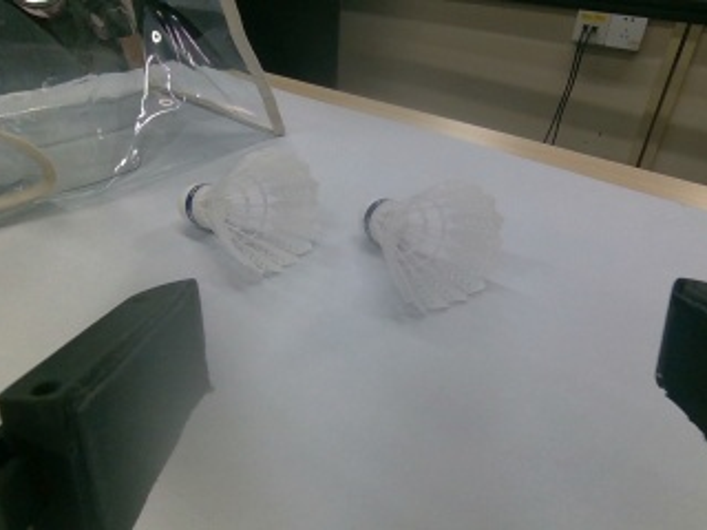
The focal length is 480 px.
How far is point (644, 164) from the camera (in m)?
1.388
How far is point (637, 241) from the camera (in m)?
0.290
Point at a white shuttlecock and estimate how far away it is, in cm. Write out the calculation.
Position in the image: (451, 250)
Edges: (386, 260), (498, 232)
Apparent size = √((498 - 386)² + (260 - 232)²) = 115 px
True size ≈ 5.9 cm
Depth = focal length × true size / apparent size = 480 × 5.9 / 115 = 24.6 cm
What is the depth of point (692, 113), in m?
1.261
